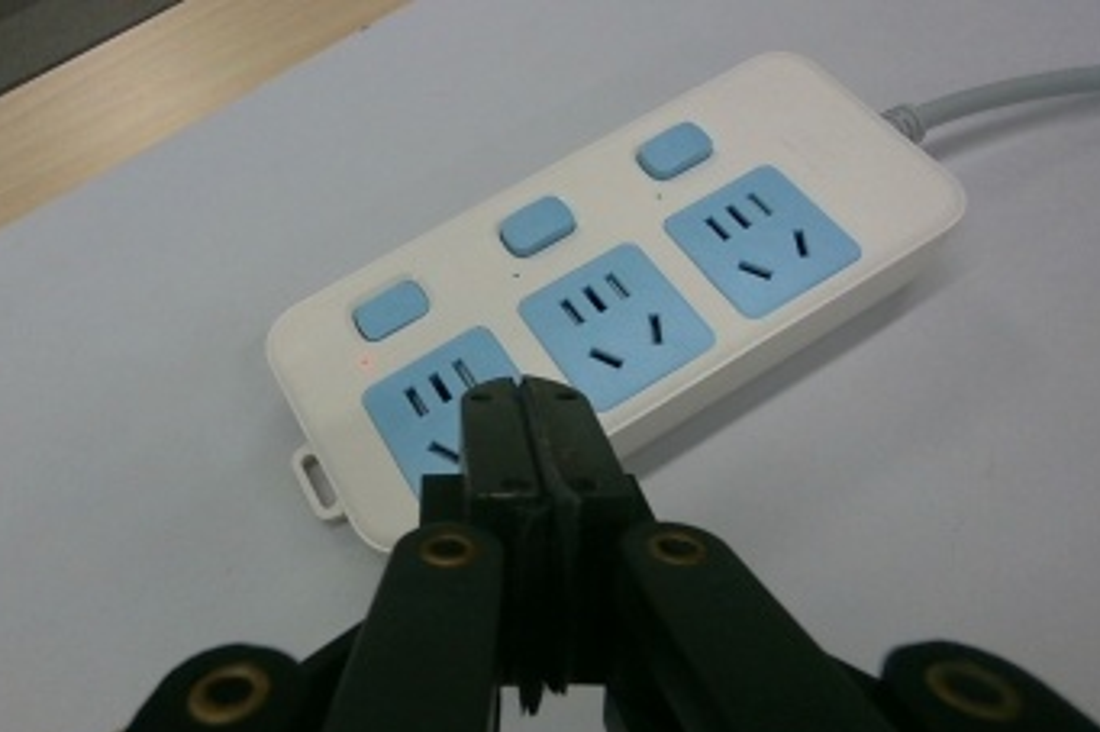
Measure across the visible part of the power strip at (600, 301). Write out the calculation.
Real size ≈ 17.7 cm
Endpoints: (294, 467), (905, 138)
Apparent size = √((905 - 294)² + (467 - 138)²) = 694 px
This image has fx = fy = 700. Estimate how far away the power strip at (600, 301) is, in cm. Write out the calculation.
Depth = focal length × real size / apparent size = 700 × 17.7 / 694 = 17.9 cm
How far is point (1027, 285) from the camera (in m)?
0.191
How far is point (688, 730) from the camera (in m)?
0.056
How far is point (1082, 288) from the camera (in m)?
0.189
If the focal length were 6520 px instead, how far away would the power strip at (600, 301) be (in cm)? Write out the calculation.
Depth = focal length × real size / apparent size = 6520 × 17.7 / 694 = 166.3 cm
